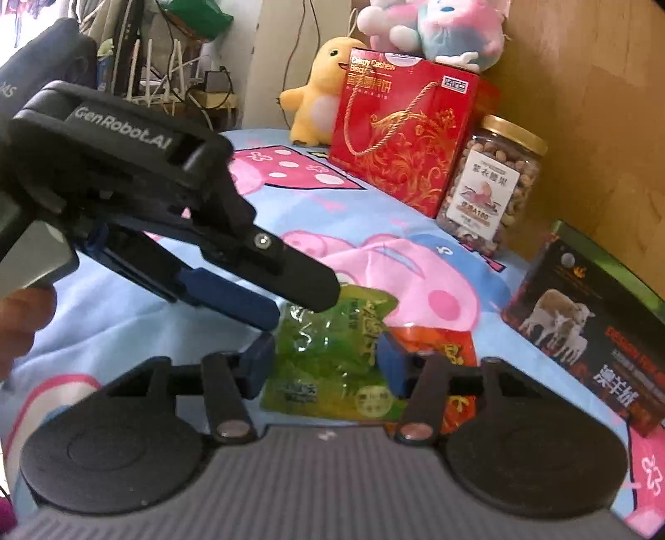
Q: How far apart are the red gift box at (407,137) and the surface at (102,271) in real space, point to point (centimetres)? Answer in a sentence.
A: A straight line from the red gift box at (407,137) to the surface at (102,271) would be 35.4 cm long.
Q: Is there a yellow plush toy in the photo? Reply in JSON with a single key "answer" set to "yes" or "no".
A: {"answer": "yes"}
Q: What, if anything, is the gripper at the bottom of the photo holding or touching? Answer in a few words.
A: Apparently a green plastic packet
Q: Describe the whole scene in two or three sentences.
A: Two black grippers with blue pads reach over a surface covered in blue and pink cartoon-print fabric, where some shiny green and orange packets lie. Behind them are a red box with a rope handle, a jar with a gold lid, a dark box with a picture of sheep, and some plush toys. A wood-patterned surface and some cluttered items are in the background.
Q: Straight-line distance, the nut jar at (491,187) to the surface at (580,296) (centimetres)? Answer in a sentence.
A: The distance of the nut jar at (491,187) from the surface at (580,296) is about 16.2 cm.
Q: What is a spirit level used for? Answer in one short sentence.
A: It is used to check whether a surface is level or upright.
